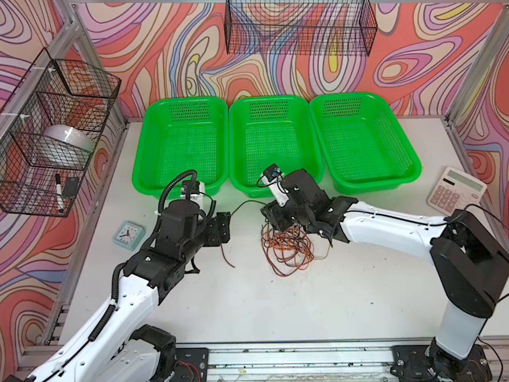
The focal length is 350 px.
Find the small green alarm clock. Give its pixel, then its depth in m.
(128, 234), 0.919 m
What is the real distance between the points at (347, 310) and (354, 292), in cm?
5.1
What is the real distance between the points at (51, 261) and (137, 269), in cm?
46.4
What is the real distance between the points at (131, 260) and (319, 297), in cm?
47.5
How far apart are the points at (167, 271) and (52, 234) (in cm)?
47.8
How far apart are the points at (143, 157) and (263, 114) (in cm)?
42.4
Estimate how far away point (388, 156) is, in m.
1.116
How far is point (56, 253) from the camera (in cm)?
88.0
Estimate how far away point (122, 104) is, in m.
1.218
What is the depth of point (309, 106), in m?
1.139
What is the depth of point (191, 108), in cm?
118.4
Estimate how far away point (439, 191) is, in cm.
102.9
